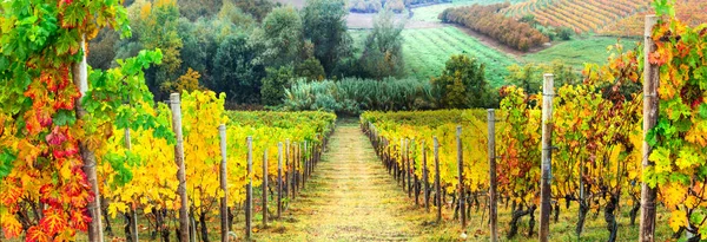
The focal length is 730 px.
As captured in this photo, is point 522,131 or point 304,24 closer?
point 522,131

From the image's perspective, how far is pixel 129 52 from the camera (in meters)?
68.9

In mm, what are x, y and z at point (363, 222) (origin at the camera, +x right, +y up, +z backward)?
(177, -1788, -12852)

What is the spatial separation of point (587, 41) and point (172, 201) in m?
75.1

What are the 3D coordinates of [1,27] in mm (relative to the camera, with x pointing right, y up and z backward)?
(-2343, 620, -4852)

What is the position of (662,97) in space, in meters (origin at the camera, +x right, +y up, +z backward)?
(2.32, 0.18, -5.46)

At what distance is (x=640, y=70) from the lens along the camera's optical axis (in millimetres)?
6211

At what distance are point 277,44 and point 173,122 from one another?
6132cm

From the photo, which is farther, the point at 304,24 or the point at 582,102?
the point at 304,24

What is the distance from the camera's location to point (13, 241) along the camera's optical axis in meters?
10.6

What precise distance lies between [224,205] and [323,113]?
125 feet

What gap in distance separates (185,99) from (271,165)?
6.63 metres

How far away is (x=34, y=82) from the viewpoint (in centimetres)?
485

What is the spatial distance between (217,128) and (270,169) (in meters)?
6.29

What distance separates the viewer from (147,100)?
5.08 metres

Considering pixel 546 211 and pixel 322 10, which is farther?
pixel 322 10

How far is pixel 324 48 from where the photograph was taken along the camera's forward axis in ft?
228

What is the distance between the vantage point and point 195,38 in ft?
236

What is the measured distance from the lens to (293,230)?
469 inches

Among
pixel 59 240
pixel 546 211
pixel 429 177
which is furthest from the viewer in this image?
pixel 429 177

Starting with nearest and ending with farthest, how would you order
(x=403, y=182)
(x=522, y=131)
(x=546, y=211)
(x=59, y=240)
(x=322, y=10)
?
(x=59, y=240) → (x=546, y=211) → (x=522, y=131) → (x=403, y=182) → (x=322, y=10)

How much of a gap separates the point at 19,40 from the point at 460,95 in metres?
55.7

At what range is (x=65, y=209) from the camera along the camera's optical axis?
16.6ft
